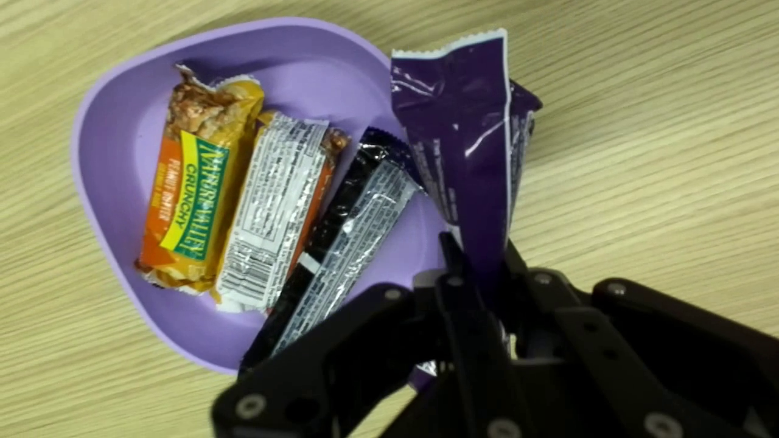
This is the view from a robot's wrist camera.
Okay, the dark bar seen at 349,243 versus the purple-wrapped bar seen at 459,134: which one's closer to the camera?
the purple-wrapped bar
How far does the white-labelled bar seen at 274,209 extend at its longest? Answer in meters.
0.109 m
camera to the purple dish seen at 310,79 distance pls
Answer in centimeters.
23.2 cm
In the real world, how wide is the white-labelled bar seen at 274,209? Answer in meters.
0.038 m
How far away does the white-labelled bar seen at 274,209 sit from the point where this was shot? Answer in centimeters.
22.6 cm
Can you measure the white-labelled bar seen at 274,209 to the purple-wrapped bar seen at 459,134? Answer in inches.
5.1 in
